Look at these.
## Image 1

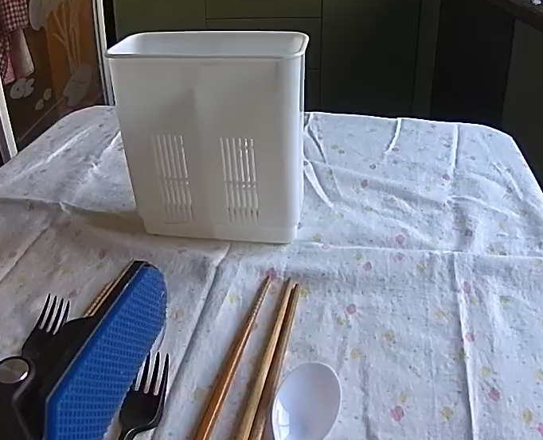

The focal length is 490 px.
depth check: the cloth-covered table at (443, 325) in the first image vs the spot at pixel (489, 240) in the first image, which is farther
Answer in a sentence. The spot at pixel (489, 240) in the first image is deeper.
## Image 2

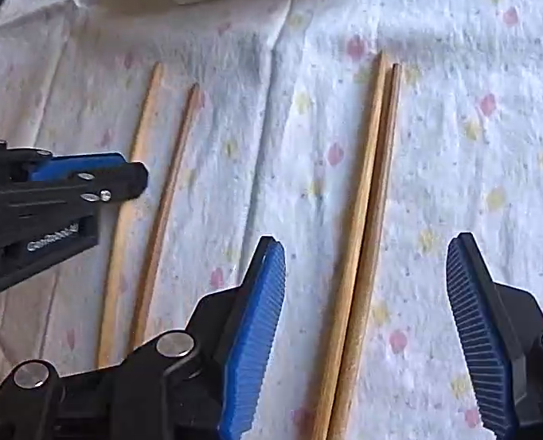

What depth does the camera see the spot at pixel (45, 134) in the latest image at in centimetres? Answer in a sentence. It's about 30.6 centimeters away.
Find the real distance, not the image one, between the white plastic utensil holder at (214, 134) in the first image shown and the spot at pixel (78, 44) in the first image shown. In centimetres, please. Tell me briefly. Just about 156.5 centimeters.
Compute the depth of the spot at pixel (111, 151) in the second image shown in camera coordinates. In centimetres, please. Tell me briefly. Around 27.4 centimeters.
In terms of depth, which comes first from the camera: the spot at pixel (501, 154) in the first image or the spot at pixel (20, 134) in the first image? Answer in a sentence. That's the spot at pixel (501, 154) in the first image.
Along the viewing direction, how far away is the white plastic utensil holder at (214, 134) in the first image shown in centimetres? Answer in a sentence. Its depth is about 34.8 centimeters.
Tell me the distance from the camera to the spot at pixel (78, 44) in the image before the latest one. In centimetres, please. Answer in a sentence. That's 163.7 centimeters.
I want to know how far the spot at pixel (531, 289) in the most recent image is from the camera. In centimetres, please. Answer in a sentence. I'd say 16.9 centimeters.
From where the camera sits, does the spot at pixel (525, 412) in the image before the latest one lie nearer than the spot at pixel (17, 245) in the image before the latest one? Yes.
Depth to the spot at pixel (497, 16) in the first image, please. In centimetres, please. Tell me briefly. Roughly 105.9 centimeters from the viewpoint.
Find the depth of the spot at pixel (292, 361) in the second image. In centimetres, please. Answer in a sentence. It's roughly 20.9 centimeters from the lens.
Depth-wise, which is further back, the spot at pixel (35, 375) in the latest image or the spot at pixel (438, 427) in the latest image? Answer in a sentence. The spot at pixel (438, 427) in the latest image is deeper.
